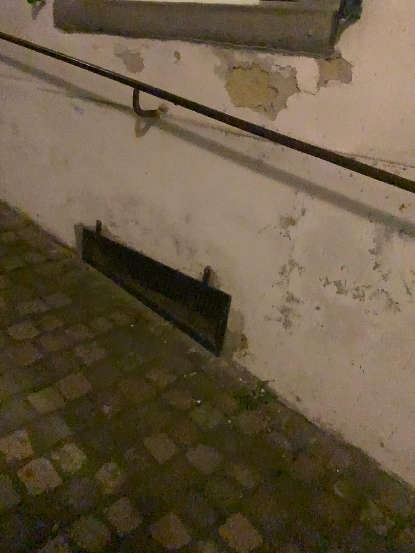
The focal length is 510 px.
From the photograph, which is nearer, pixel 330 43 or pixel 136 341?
pixel 330 43

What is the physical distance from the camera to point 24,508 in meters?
1.18

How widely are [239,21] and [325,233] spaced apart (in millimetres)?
632

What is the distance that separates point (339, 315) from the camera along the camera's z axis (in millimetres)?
1444

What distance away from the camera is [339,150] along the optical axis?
4.34 ft

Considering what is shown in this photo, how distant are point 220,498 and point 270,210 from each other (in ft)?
2.62

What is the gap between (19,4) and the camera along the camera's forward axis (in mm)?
2039

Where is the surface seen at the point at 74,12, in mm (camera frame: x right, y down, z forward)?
(-485, -967, 1836)

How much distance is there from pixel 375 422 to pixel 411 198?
656 mm

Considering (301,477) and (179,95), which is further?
(179,95)

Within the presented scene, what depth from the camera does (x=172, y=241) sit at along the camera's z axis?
1.79 meters

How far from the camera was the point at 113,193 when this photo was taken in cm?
193

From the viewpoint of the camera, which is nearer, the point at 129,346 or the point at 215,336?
the point at 129,346

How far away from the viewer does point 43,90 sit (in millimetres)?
2054

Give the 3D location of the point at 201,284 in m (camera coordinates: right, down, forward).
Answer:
(-0.02, 0.03, 1.79)

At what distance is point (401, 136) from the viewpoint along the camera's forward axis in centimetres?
121

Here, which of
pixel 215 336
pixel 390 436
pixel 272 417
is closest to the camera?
pixel 390 436

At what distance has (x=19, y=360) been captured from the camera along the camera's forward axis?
158cm

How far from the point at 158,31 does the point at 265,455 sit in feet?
4.37

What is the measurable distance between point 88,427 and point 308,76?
3.67 ft

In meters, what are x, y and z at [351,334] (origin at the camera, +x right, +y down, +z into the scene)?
(0.41, 0.16, 1.43)

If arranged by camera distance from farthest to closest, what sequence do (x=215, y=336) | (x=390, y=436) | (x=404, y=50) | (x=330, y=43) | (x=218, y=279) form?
(x=215, y=336), (x=218, y=279), (x=390, y=436), (x=330, y=43), (x=404, y=50)

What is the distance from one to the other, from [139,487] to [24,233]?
1.38 meters
